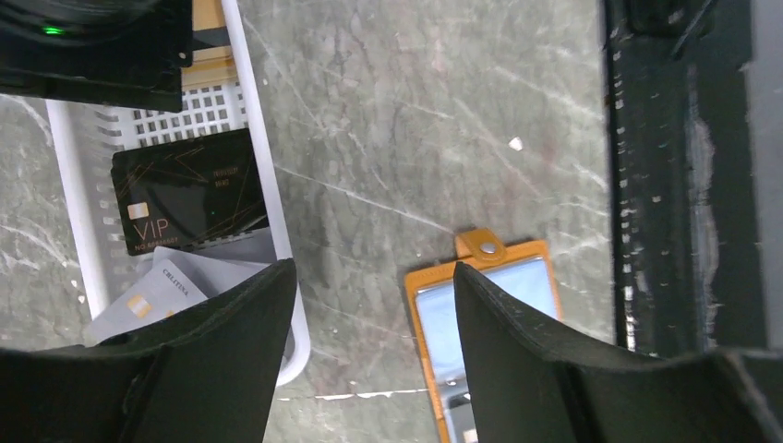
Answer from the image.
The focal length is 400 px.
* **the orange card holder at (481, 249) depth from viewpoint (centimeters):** 24.9
